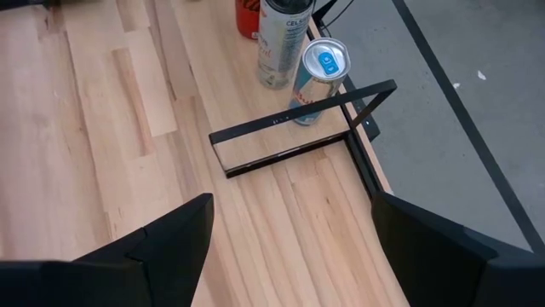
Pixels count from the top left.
For the fingertips to be even with the red can, the arm must advance 33.3 cm.
Relative to the end effector, the red can falls on the left.
